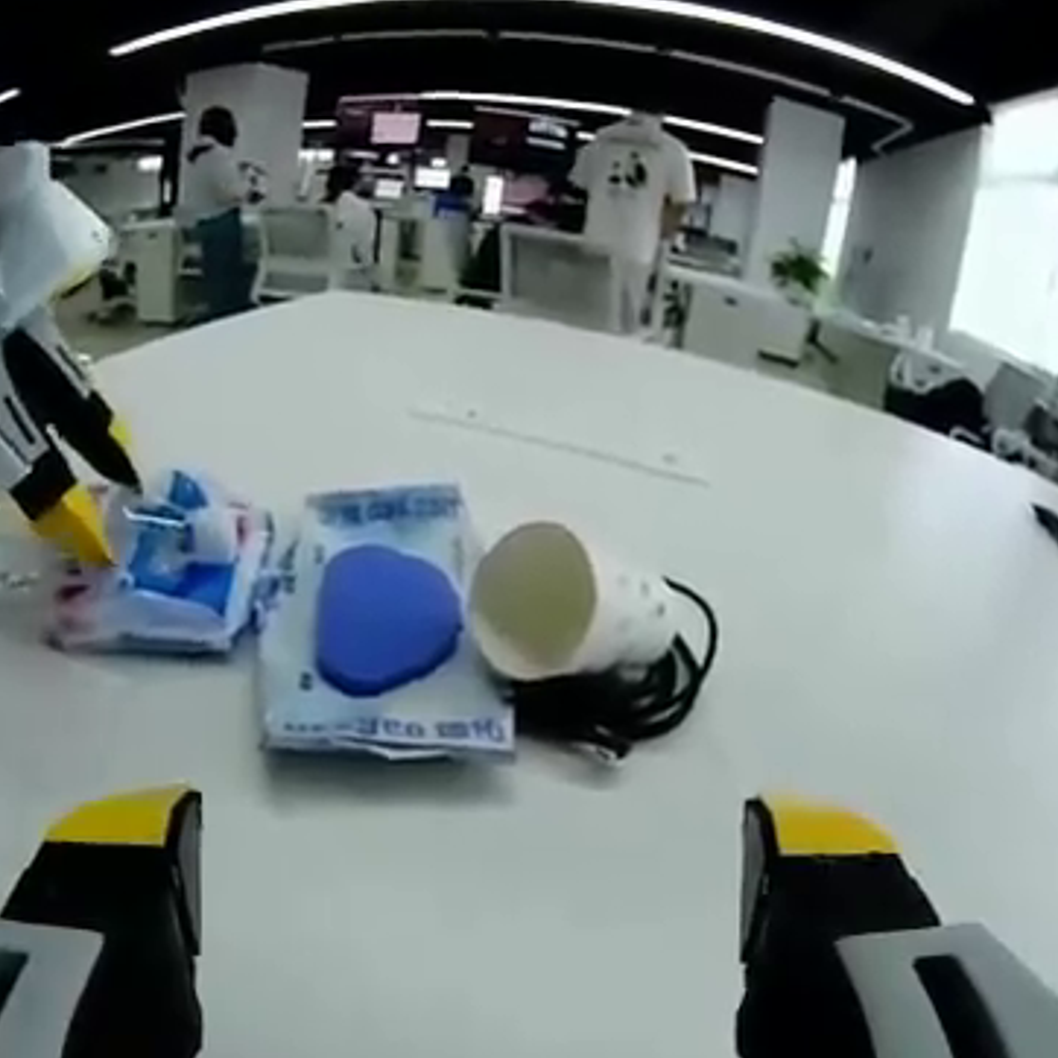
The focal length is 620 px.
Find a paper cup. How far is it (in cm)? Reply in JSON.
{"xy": [556, 609], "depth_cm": 25.2}
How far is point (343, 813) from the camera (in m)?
0.22
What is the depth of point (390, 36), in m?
4.35
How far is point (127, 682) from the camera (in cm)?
26.1
